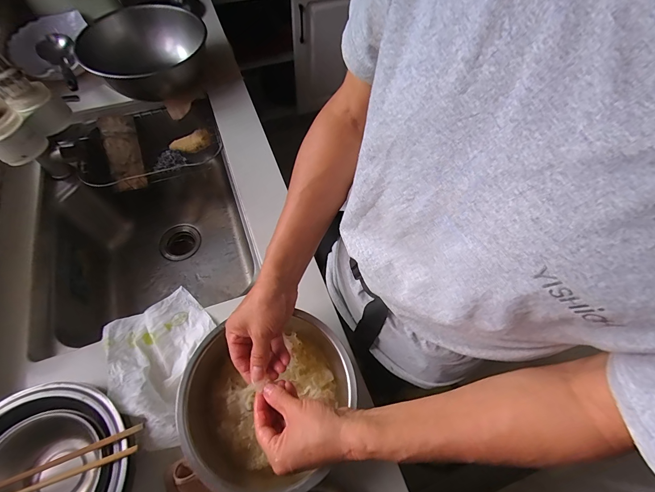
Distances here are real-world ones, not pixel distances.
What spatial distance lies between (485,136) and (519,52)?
44 mm

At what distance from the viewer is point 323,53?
159.5cm

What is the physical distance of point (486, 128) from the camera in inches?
7.49

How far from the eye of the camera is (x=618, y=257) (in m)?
0.16

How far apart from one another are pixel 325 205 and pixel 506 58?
255mm

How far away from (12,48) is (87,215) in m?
0.54

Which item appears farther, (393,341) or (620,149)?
(393,341)

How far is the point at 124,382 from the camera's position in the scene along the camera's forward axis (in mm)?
439

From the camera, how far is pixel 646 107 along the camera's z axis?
0.444 ft

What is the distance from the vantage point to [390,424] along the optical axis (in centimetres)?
31.5

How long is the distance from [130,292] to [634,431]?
0.89m

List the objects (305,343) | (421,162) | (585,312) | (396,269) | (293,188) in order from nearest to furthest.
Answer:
(585,312) → (421,162) → (396,269) → (293,188) → (305,343)

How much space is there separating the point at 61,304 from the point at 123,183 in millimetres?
295

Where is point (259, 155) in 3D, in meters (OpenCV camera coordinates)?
(-0.161, -0.212, 0.729)

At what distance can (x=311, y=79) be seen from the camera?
164.6 cm

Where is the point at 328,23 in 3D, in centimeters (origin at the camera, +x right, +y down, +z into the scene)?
(0.2, -105.9, 148.4)

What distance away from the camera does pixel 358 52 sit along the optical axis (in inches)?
11.26

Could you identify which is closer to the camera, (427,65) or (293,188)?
(427,65)

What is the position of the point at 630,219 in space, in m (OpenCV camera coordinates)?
(0.141, -0.012, 0.151)

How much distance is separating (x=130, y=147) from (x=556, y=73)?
2.895ft

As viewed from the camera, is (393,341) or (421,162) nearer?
(421,162)

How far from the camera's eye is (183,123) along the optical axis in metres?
0.86

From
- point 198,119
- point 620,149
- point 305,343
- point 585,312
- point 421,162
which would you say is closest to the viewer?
point 620,149
